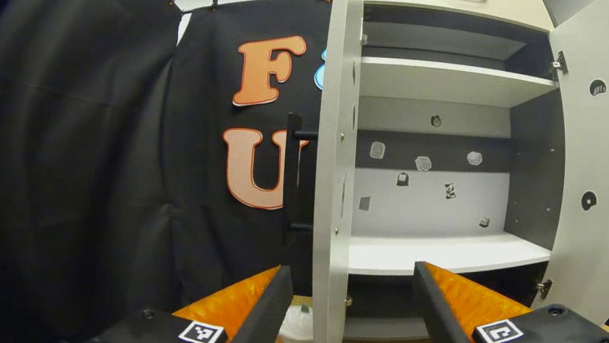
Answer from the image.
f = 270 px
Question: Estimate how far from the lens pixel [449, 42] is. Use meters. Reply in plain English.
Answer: The distance from the camera to pixel [449, 42] is 0.631 m.

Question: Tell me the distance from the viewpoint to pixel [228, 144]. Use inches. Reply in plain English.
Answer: The depth of pixel [228, 144] is 40.1 in.

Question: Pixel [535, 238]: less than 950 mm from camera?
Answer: Yes.

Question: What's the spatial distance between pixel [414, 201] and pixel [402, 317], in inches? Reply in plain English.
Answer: A straight line from pixel [414, 201] to pixel [402, 317] would be 16.1 in long.

